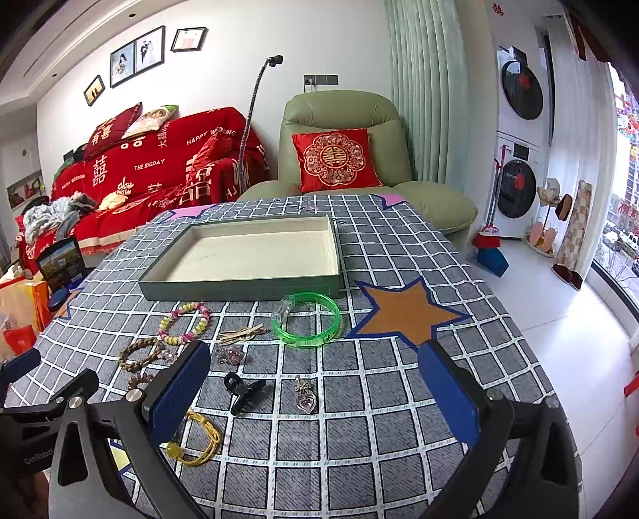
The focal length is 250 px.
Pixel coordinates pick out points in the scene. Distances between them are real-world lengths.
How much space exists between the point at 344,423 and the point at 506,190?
1.989 m

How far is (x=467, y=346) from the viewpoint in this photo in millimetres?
224

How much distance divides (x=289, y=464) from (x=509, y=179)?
2.057 metres

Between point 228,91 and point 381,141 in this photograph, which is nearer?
point 381,141

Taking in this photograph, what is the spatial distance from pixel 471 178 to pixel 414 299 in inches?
45.26

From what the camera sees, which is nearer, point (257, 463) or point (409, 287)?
point (257, 463)

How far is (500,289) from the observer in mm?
1200

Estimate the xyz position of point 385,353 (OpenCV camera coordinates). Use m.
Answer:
(0.073, 0.081, 0.231)

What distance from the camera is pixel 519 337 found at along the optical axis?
21.6 centimetres

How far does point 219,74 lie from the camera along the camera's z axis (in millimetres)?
1357

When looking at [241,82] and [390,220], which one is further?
[241,82]

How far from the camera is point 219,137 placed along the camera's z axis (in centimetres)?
109.7

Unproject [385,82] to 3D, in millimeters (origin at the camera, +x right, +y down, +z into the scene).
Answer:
(569, -1484, 1425)

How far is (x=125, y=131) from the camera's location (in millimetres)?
1315

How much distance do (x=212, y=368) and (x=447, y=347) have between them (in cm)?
24.6

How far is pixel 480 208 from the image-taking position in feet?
3.820

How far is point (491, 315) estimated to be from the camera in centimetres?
25.5

